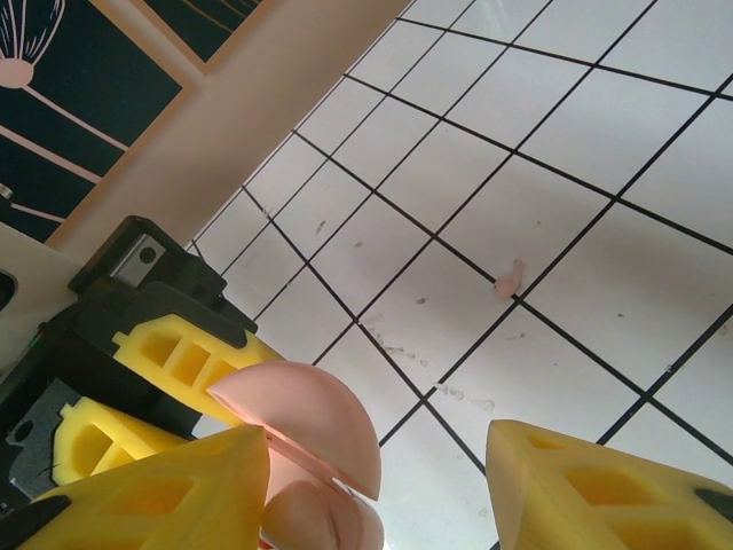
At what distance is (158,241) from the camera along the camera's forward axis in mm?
163

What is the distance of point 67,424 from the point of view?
120mm

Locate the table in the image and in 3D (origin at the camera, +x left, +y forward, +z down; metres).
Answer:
(596, 138), at (-0.180, 0.352, -0.111)

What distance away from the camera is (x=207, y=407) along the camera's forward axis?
121 millimetres

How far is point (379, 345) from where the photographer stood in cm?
37.3

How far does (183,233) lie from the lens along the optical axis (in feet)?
2.164

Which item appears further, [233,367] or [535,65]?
[535,65]

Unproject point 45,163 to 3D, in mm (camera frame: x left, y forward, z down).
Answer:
(389, 542, -141)

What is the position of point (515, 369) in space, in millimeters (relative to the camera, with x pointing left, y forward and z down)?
(-101, 305, 61)

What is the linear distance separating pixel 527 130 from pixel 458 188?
7.7cm

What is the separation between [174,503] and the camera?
7.1cm

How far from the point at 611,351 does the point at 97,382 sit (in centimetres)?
27.4

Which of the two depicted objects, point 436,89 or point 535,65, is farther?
point 436,89

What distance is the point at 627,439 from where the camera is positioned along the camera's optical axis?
25.4 cm

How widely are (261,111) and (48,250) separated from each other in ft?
1.805

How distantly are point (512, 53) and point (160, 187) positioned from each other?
0.476 m

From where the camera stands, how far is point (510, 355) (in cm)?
31.1
